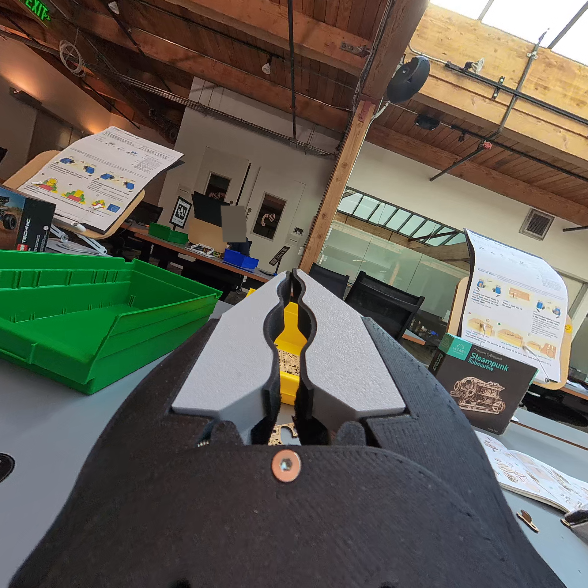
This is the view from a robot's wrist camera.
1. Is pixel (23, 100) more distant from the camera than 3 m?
yes
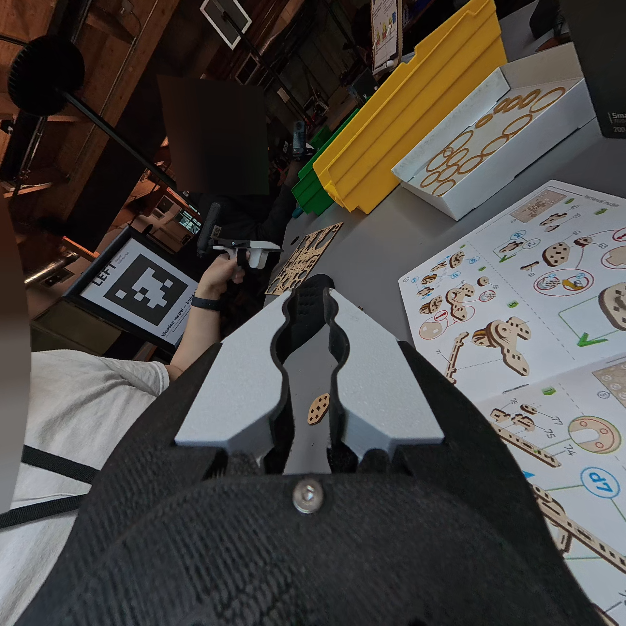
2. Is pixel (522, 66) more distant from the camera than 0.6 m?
no
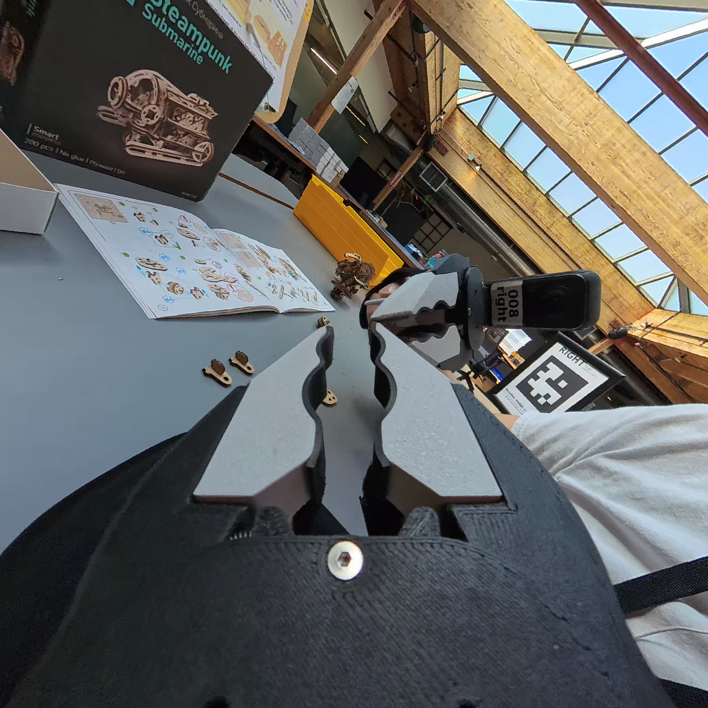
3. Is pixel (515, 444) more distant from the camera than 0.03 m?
yes
